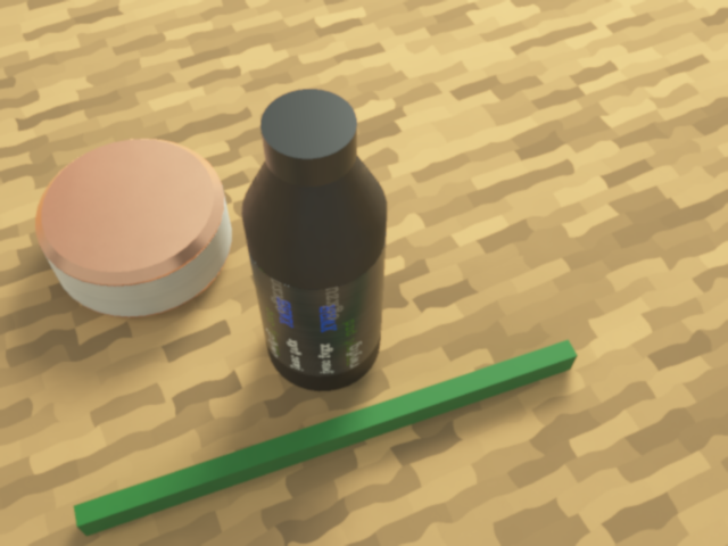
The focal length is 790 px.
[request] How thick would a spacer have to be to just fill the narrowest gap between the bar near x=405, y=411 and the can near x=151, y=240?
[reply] 7.9 cm
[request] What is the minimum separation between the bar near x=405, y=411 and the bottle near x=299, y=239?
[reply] 1.7 cm
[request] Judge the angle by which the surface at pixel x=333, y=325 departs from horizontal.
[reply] 90°
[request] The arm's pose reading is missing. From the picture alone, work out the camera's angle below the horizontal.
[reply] 56°
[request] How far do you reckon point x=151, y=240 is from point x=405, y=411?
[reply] 13.2 cm
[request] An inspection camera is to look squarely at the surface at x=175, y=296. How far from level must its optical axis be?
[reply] 0°
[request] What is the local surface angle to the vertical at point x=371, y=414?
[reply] 90°
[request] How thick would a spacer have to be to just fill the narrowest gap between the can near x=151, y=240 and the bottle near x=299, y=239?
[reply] 3.4 cm
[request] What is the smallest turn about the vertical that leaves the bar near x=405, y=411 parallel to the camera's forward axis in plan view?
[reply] 69°
